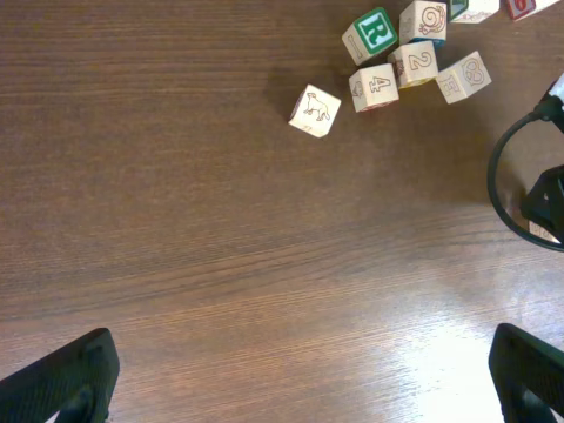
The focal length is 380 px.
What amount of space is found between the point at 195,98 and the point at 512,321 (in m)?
0.374

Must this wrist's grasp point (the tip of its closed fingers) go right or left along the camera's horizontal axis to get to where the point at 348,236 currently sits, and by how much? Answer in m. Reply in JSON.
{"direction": "right", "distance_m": 0.055}

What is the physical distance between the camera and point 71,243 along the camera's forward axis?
1.023ft

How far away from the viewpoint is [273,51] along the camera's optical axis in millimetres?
325

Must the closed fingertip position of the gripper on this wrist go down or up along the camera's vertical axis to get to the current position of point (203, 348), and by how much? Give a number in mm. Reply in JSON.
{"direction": "down", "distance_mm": 84}

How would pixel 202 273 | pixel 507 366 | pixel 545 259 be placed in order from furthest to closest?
pixel 545 259 → pixel 202 273 → pixel 507 366

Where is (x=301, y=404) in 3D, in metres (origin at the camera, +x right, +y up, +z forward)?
(0.018, -0.177, 0.348)

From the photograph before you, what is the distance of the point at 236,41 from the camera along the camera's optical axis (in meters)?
0.321

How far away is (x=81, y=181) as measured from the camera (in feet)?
1.018

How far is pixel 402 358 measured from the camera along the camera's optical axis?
0.359m

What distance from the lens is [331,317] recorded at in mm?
347

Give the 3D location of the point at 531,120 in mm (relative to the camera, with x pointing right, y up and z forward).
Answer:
(198, 72, 288)

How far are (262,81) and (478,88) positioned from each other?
0.615 ft

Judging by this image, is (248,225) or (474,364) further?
(474,364)

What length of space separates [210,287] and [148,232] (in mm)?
69

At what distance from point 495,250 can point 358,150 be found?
174 mm

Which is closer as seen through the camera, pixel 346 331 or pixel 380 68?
pixel 380 68

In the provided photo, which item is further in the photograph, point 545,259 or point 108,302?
point 545,259

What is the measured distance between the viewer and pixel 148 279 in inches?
12.68

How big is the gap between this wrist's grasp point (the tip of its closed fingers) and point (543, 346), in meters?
0.053

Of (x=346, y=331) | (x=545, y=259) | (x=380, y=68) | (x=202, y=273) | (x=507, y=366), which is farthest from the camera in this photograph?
(x=545, y=259)

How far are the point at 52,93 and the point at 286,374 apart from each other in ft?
0.989

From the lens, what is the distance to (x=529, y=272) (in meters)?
0.374

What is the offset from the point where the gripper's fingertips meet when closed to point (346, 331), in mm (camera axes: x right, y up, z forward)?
(54, -78, 254)

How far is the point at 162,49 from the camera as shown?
1.027 feet

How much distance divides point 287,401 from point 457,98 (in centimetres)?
31.4

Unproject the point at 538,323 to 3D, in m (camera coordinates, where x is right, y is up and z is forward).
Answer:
(0.269, -0.118, 0.379)
